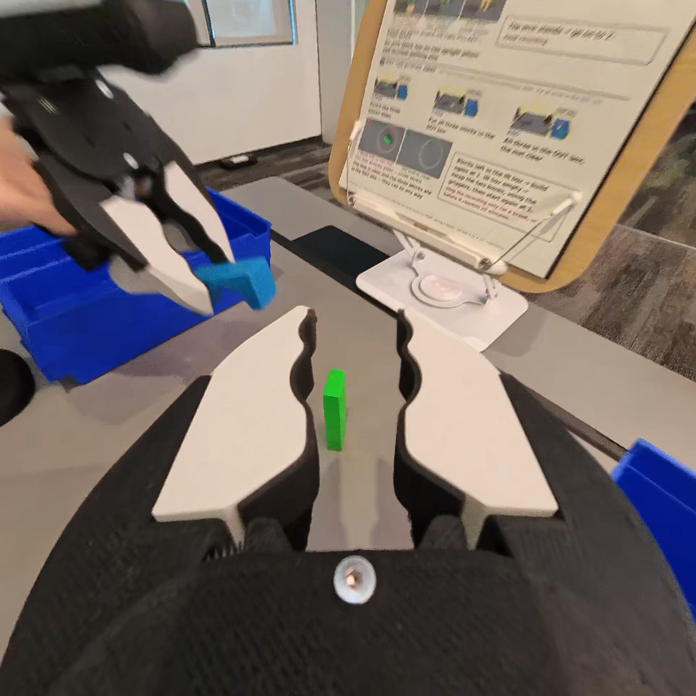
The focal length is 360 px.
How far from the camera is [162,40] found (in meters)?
0.158

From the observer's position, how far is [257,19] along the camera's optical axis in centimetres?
259.7

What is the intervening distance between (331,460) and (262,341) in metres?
0.269

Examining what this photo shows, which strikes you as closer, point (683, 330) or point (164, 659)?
point (164, 659)

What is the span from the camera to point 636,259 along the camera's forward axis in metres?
1.933

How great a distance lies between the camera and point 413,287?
1.747 ft

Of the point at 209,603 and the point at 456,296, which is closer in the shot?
the point at 209,603

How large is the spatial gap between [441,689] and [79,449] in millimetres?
425

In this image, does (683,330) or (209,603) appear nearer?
(209,603)

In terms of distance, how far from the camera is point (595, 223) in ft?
0.953

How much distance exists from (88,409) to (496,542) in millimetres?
451

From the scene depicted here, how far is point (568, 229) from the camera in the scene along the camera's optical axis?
0.303 meters

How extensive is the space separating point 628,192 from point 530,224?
2.95 inches

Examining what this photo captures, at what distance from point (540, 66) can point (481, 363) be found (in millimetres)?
337

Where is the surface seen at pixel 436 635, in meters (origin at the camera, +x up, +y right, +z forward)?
(-0.036, 0.011, 0.046)

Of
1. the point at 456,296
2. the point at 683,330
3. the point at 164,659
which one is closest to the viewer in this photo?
the point at 164,659

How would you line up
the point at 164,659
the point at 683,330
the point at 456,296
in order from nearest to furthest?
the point at 164,659 < the point at 456,296 < the point at 683,330

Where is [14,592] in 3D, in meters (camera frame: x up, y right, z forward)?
(-0.180, -0.247, 0.286)

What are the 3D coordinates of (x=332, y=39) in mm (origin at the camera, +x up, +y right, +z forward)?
(2517, -119, 2784)

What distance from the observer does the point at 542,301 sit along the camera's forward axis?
1.661 m

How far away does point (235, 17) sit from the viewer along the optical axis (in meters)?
2.502

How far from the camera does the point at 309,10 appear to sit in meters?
2.735

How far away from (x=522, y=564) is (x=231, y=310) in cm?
49.9
